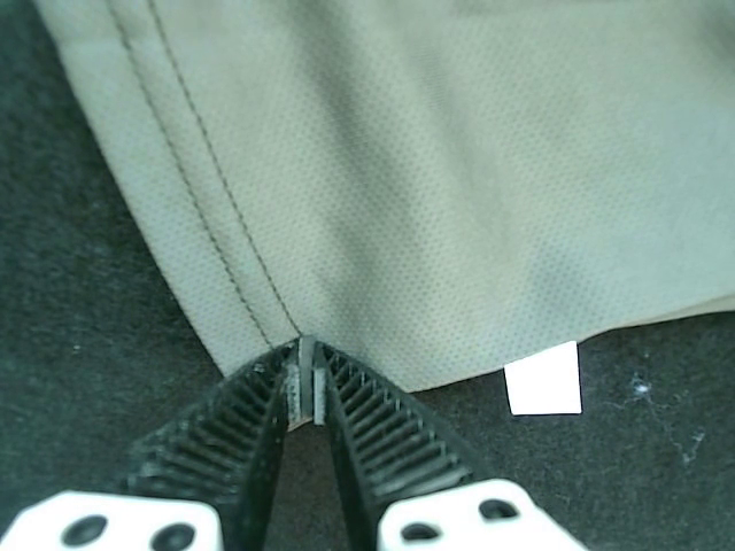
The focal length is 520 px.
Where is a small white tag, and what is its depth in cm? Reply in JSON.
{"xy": [542, 381], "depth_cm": 15.4}
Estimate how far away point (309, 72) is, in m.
0.14
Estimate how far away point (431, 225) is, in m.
0.14
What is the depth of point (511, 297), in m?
0.15
